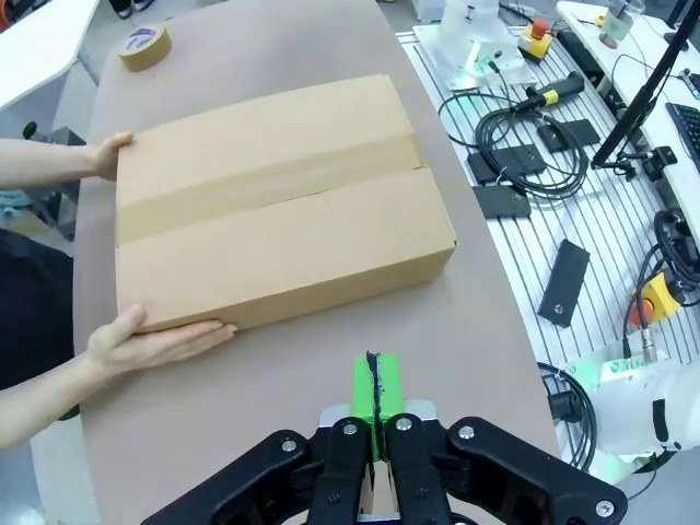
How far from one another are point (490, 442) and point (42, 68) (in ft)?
3.840

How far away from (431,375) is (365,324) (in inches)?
3.83

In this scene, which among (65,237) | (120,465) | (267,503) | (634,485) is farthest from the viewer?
(65,237)

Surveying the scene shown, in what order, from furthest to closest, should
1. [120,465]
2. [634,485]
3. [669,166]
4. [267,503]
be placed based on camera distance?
[669,166]
[634,485]
[120,465]
[267,503]

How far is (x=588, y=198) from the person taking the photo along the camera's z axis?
26.54 inches

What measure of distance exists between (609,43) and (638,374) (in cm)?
83.3

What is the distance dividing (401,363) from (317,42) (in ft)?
1.844

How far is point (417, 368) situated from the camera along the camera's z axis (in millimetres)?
440

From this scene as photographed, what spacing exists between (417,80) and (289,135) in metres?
0.287

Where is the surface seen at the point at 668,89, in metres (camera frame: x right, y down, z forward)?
(0.834, -0.463, 0.704)

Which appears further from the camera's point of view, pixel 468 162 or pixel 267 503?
pixel 468 162

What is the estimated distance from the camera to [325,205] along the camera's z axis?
0.399 meters

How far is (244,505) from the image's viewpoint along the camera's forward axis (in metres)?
0.082

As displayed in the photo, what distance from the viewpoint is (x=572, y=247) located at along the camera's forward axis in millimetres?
624

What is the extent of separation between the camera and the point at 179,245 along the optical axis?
0.388 meters

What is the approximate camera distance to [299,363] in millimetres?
445

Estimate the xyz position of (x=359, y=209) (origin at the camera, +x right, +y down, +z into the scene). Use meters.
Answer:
(0.012, -0.058, 0.396)

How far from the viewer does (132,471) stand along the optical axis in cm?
39.8

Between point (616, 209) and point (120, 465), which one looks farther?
point (616, 209)

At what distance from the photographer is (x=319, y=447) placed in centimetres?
10.2

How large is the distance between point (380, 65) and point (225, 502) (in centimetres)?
66.5

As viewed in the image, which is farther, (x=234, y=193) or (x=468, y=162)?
(x=468, y=162)

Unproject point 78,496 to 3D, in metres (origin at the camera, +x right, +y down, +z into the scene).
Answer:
(-1.080, 0.916, 1.126)
